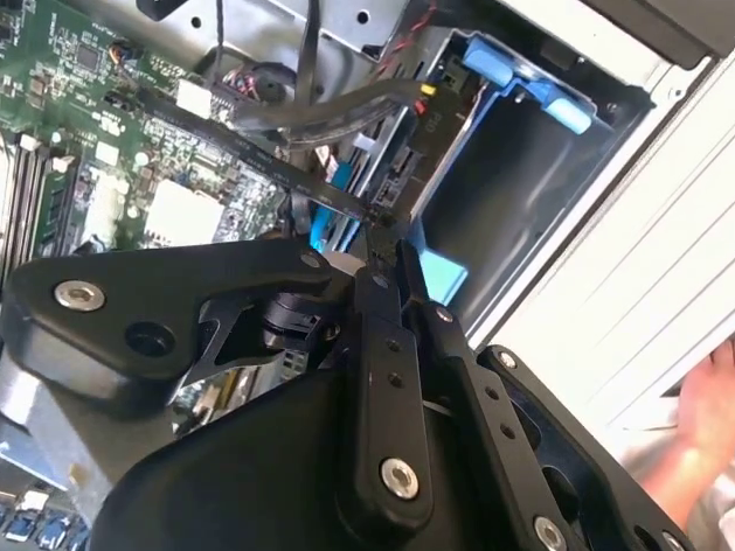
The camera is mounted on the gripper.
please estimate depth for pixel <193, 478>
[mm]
59 millimetres
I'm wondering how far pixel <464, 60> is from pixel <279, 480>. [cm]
13.5 centimetres
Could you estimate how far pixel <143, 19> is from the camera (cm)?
27.4 centimetres
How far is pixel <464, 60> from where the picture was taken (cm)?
14.7 centimetres
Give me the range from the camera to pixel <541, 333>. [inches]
15.6 inches
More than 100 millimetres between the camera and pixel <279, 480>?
no
